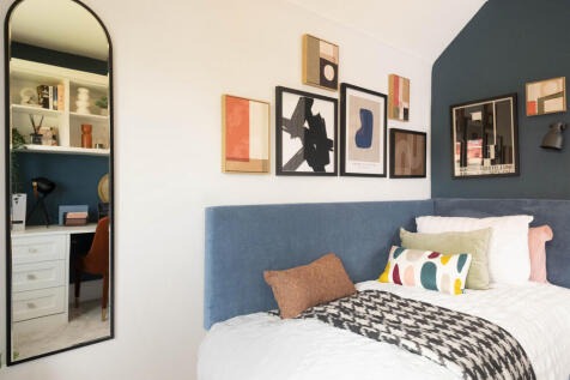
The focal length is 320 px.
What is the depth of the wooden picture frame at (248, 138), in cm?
162.5
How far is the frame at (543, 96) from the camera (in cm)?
205.0
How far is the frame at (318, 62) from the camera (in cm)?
193.3
